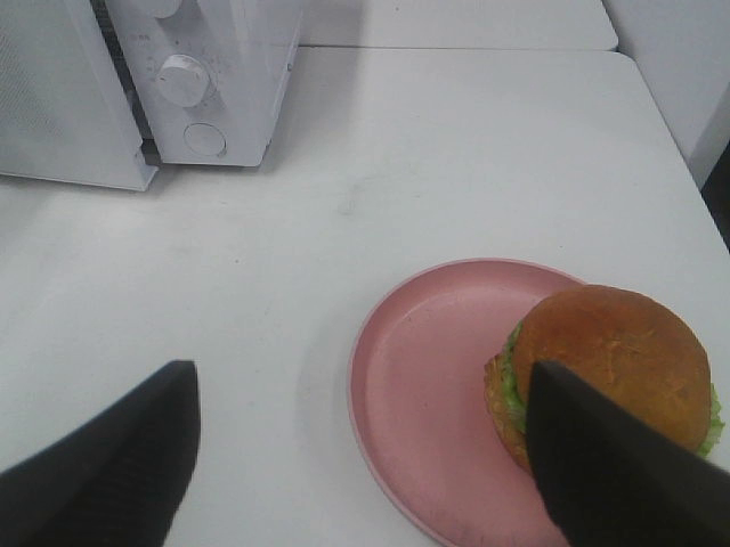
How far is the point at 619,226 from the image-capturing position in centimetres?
48.8

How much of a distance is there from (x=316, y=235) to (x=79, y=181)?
0.751ft

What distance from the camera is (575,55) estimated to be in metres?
0.68

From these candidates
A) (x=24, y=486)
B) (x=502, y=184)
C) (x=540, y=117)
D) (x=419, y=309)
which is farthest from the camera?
(x=540, y=117)

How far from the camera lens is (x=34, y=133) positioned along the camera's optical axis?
499mm

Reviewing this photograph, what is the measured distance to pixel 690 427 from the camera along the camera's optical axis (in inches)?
10.30

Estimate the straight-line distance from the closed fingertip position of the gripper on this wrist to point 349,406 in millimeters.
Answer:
244

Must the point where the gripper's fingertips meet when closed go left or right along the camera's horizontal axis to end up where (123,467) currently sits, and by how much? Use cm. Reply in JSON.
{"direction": "left", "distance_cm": 3.5}

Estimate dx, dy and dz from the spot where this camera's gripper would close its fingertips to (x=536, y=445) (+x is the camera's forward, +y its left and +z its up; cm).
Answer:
(-0.5, -3.4, -0.8)

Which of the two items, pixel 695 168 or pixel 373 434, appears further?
pixel 695 168

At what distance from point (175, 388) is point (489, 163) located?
48.4 cm

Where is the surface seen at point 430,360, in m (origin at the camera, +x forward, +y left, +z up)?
(0.395, -0.045, -0.075)

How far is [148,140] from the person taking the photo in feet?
1.72

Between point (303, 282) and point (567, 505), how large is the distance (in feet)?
1.18

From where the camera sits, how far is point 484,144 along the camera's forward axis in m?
0.57

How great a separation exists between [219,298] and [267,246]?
0.204ft

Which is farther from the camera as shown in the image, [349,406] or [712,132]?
[712,132]

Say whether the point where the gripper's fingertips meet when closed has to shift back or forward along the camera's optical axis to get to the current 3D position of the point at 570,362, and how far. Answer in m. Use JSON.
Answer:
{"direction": "forward", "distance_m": 0.163}

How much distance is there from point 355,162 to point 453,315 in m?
0.20

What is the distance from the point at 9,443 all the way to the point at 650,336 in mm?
384

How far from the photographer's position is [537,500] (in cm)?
33.1

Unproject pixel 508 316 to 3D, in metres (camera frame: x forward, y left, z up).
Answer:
(0.419, -0.105, -0.047)

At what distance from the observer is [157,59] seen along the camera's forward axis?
0.45m

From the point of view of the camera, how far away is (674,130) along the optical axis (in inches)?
22.71

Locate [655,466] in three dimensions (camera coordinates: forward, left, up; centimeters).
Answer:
(8.0, -4.0, -3.0)

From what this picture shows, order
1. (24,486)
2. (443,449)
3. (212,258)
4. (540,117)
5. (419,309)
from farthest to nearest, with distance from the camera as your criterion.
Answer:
(540,117), (212,258), (419,309), (443,449), (24,486)

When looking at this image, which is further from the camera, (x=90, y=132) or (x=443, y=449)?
(x=90, y=132)
